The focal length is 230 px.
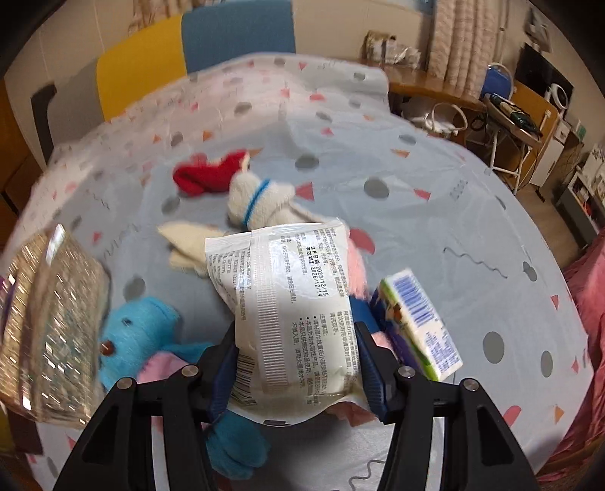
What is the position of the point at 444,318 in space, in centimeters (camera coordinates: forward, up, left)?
(16.6, -4.6, -12.6)

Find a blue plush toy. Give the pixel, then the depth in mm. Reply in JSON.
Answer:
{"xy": [140, 329], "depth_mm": 122}

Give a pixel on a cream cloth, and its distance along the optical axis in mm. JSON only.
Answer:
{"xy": [185, 242], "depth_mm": 182}

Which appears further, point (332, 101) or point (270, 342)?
point (332, 101)

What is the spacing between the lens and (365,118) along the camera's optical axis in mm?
360

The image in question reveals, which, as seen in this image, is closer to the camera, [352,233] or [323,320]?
[323,320]

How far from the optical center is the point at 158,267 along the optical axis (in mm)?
203

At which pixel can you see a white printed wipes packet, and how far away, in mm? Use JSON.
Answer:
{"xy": [291, 302], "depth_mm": 100}

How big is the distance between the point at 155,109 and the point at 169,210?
0.53 metres

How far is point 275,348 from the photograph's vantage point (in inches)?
3.64

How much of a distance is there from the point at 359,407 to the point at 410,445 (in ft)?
0.25

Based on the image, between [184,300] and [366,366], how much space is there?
0.534 feet

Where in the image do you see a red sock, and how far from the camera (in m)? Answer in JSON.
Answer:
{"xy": [206, 176], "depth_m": 0.229}

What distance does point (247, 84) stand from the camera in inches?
13.95

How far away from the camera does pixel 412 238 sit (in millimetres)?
210

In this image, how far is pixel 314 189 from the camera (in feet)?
0.81

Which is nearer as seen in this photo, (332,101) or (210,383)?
(210,383)

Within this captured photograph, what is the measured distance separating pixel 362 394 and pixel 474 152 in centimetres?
179.3

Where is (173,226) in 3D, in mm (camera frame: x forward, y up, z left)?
(189, 35, 113)

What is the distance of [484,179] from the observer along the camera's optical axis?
0.871 ft

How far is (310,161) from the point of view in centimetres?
27.2
